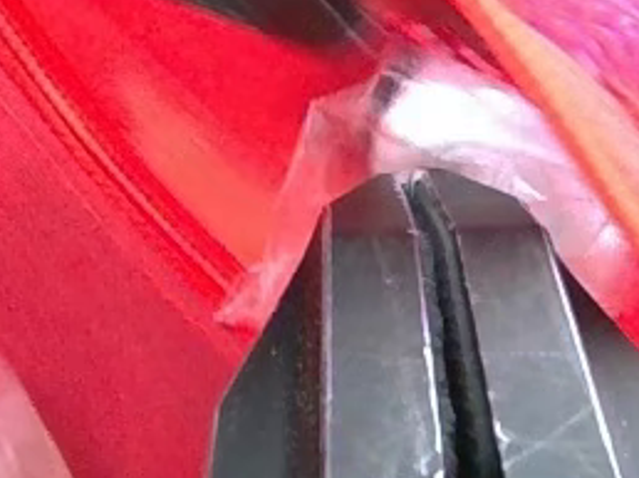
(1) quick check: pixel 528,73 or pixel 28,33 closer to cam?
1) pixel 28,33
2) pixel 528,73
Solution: 2
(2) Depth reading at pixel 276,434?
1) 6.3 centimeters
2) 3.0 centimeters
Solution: 1
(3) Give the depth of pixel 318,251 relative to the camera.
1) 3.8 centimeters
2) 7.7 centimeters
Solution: 2
